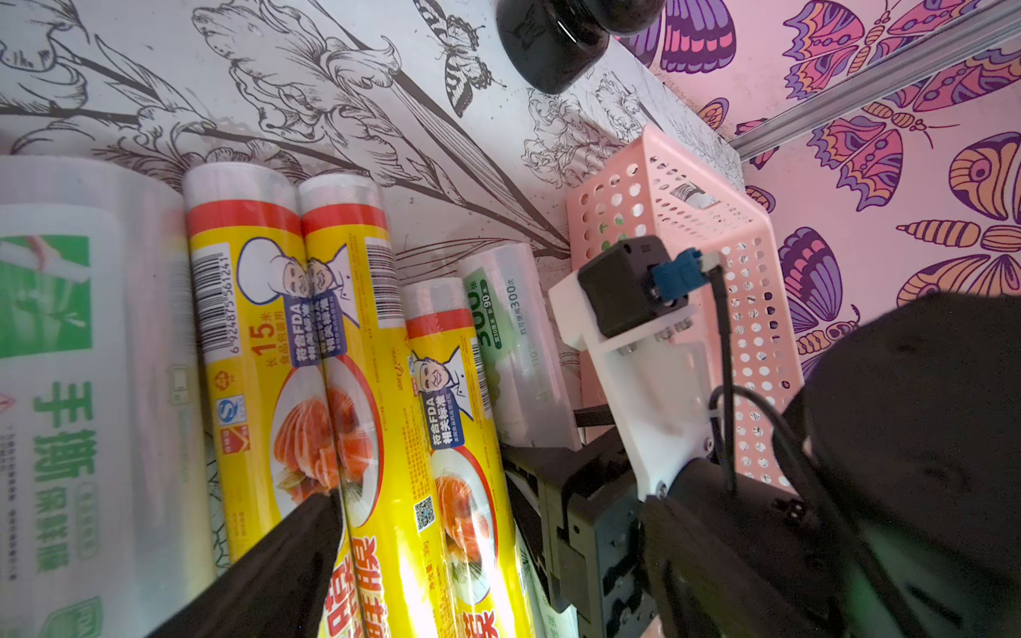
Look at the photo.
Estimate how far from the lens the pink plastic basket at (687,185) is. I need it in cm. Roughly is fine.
31 cm
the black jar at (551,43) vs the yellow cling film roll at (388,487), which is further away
the black jar
